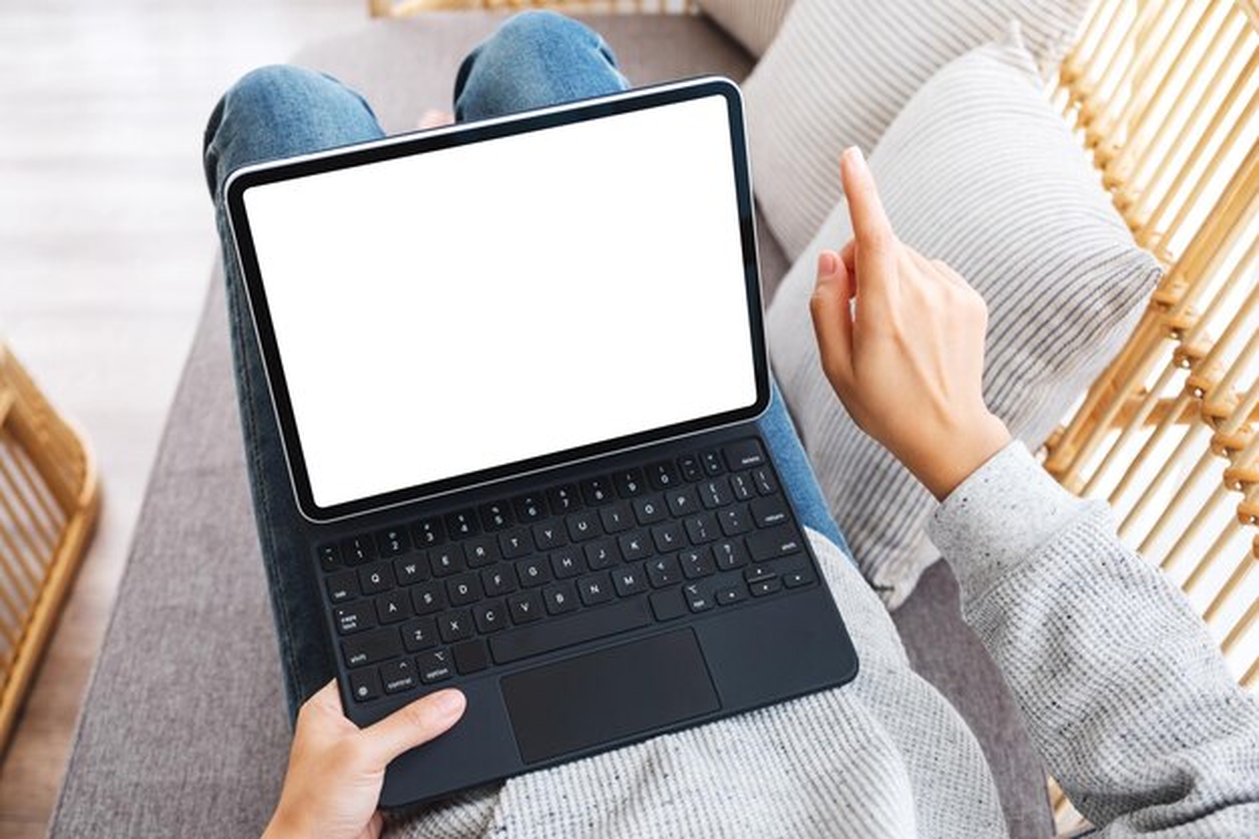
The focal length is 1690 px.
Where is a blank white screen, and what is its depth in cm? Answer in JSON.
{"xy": [505, 298], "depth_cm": 93.9}
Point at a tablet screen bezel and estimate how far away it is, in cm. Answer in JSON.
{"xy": [449, 141], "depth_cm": 89.4}
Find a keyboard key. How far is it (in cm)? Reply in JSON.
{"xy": [570, 630], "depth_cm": 93.4}
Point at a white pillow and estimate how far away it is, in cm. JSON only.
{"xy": [996, 240], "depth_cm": 101.8}
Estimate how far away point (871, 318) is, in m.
0.902
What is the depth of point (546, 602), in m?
0.940
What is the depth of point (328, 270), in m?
0.905
